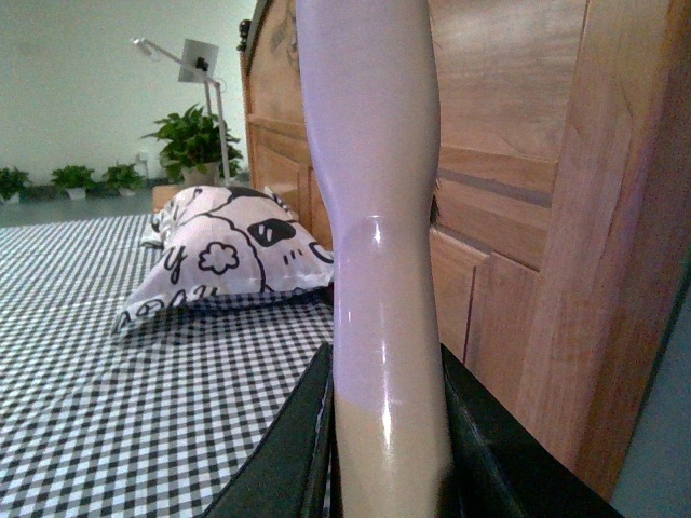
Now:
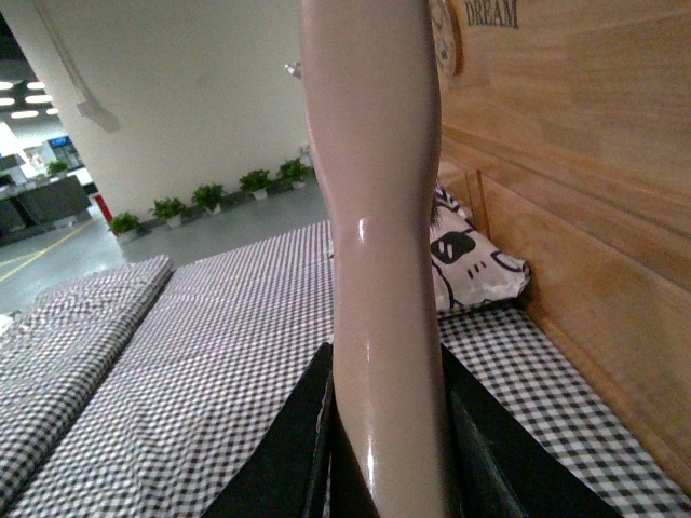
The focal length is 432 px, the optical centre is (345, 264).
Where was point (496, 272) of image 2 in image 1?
[311, 261]
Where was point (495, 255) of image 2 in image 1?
[312, 245]
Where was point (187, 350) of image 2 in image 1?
out of view
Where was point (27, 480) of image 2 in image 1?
out of view
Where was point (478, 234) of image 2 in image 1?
[300, 226]
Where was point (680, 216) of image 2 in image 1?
[468, 169]
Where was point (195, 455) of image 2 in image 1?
out of view
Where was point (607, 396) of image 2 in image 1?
hidden
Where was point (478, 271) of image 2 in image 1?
[294, 258]
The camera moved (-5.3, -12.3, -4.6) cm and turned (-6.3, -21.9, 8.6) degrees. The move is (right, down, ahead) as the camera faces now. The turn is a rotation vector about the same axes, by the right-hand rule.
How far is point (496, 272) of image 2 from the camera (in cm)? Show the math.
Match in image 1: (311, 261)
Lens distortion: small
Corrected for the turn = (311, 261) rotated by (6.3, 21.9, -8.6) degrees = (476, 204)
Disparity in y = 204 - 272 = -68 px
Pixels from centre = 204 - 264 = -60 px
Depth = (focal length * move down - pixels from centre * move ahead) / disparity = (432 * (-12.3) - (-60) * (-4.6)) / (-68) = (-5313.6 - 276) / (-68) = -5589.6 / (-68) = 82.2 cm
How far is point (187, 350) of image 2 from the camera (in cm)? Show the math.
Match in image 1: out of view, so can't triangulate
Depth by eye ≈ 112.5 cm
